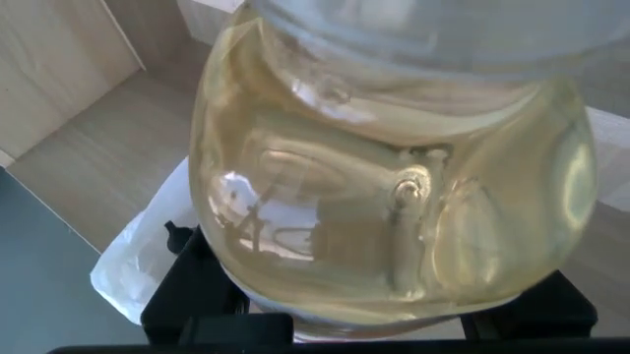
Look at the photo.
Quick one: pixel (99, 274) nearer the lens than pixel (81, 208)?
(A) Yes (B) No
A
I'd like the distance from the camera to pixel (60, 270).
(A) 23.7 inches (B) 5.5 inches (C) 49.2 inches (D) 11.4 inches
C
Pixel (157, 238) is how far from the camera?
(A) 16.6 inches (B) 27.9 inches
A
Estimate the distance that separates pixel (94, 238) and pixel (157, 238).
(A) 7.4 inches (B) 5.1 inches
A
Give me the difference in range between pixel (81, 36) and pixel (94, 238), the first being farther.
(A) 1.9 inches (B) 3.7 inches
B
